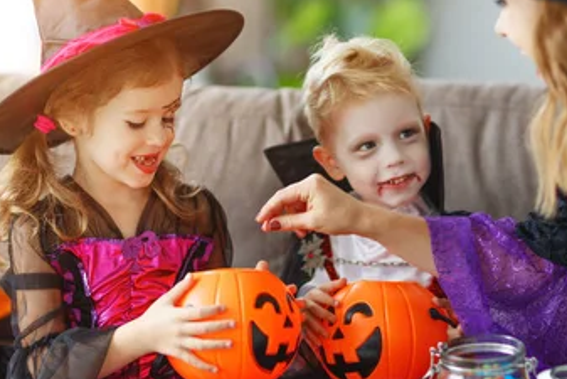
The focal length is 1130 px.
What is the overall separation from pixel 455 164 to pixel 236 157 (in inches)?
19.9

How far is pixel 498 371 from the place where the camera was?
1586 millimetres

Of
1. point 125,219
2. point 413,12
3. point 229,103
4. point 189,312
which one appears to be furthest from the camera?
point 413,12

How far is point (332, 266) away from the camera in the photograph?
244cm

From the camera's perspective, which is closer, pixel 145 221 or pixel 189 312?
pixel 189 312

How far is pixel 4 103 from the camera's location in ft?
6.78

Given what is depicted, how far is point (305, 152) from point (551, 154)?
0.97 meters

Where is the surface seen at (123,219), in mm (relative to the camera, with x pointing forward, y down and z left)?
(2241, 59, 312)

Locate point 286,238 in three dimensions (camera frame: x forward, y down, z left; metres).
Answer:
(2.56, 0.11, -0.01)

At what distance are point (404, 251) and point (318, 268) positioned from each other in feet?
1.39

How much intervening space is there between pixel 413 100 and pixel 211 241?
52 centimetres

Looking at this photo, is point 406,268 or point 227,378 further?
point 406,268

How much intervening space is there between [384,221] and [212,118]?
82 centimetres

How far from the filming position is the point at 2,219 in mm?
2203

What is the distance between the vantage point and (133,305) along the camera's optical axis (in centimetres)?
216

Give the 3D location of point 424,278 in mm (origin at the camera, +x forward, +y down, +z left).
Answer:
(2347, 186, -294)

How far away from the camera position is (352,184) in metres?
2.40

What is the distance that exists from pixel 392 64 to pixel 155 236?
0.62 meters

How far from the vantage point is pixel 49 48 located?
2.17 metres

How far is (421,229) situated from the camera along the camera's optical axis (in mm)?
2015

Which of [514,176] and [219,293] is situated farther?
[514,176]

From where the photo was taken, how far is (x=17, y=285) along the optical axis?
2138 mm

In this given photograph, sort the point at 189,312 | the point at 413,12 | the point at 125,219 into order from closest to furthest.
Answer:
the point at 189,312, the point at 125,219, the point at 413,12
